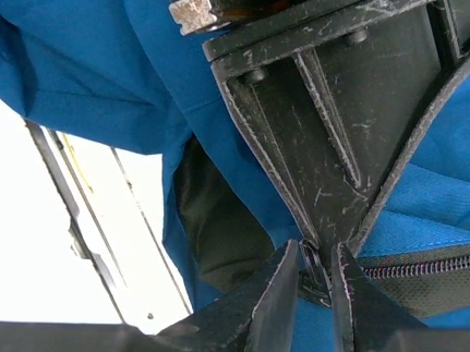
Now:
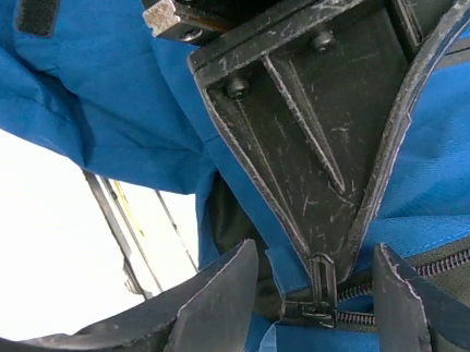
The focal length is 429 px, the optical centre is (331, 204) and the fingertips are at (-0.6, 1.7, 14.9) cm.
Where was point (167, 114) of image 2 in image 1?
[128, 61]
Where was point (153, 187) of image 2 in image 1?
[108, 145]
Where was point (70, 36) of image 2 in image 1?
out of view
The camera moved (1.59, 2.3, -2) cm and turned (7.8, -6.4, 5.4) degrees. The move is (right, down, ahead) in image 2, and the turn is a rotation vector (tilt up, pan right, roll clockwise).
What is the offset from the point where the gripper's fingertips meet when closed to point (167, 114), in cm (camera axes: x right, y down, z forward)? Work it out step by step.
In image 1: (128, 61)
Lens distortion: small
Corrected for the turn = (128, 61) rotated by (-7.8, 6.4, -5.4) degrees = (180, 144)
Disparity in y = 144 - 114 = 30 px
Pixels from centre = 144 - 204 = -60 px
Depth = (focal length · move down - pixels from centre · move ahead) / disparity = (429 · 2.3 - (-60) · (-2)) / 30 = (986.7 - 120) / 30 = 866.7 / 30 = 28.9 cm
Right of the camera ≈ -11.2 cm
Down from the camera ≈ -6.1 cm
Offset = (right, down, depth) - fingertips = (-11.2, -6.1, 28.9) - (-0.6, 1.7, 14.9) = (-10.6, -7.8, 14.0) cm
Between the fingers? no
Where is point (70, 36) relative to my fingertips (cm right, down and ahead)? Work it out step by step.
In image 1: out of view, so can't triangulate
Depth by eye ≈ 26.1 cm
Right of the camera ≈ -16.2 cm
Down from the camera ≈ -10.4 cm
Offset = (right, down, depth) - fingertips = (-16.2, -10.4, 26.1) - (-0.6, 1.7, 14.9) = (-15.6, -12.1, 11.2) cm
Between the fingers? no
